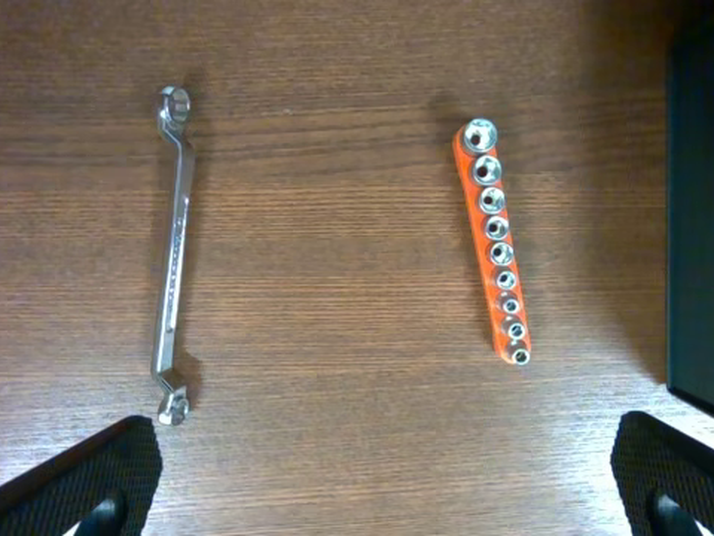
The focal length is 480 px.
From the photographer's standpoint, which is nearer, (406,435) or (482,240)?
(482,240)

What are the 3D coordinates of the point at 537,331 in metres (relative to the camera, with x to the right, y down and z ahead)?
(0.095, 0.033, 0.248)

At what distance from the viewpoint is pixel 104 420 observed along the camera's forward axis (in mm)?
257

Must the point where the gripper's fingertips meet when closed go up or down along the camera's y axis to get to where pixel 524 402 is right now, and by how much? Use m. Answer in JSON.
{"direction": "down", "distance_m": 0.038}

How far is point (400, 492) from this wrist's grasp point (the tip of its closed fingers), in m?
0.18

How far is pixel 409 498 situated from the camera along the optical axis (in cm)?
25.8

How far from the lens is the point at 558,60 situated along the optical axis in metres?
0.24

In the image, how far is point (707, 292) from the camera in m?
0.22

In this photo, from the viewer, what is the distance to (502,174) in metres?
0.24

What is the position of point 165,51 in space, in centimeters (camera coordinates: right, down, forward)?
(-9.3, -10.6, 24.1)

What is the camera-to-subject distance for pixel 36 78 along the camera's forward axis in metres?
0.24

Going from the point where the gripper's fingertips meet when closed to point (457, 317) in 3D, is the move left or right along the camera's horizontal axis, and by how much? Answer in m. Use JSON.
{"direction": "right", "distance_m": 0.047}

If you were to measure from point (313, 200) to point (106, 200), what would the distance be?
10.2cm

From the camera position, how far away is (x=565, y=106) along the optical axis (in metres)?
0.24

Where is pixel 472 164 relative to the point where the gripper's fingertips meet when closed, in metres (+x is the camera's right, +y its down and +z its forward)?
(0.049, -0.083, 0.130)

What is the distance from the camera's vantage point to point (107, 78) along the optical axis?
243 millimetres

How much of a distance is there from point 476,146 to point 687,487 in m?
0.18

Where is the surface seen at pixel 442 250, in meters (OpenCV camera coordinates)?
(0.044, -0.009, 0.246)

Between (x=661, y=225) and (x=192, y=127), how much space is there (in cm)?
24.5

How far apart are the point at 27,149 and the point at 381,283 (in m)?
0.19

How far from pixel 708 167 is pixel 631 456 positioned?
0.19m

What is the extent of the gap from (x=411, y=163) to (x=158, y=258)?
0.14 metres

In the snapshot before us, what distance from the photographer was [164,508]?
0.26m
